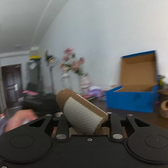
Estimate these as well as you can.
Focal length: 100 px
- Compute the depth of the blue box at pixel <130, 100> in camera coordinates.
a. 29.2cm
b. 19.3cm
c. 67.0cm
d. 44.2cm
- d.
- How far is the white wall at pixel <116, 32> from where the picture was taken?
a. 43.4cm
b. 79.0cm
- b.
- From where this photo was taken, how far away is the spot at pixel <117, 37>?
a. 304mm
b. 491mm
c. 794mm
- c.
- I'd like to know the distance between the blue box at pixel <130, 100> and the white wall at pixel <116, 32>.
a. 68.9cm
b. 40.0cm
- a.
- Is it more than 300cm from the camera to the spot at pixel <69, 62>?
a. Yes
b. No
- b.
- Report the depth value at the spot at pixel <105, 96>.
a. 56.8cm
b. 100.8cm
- a.
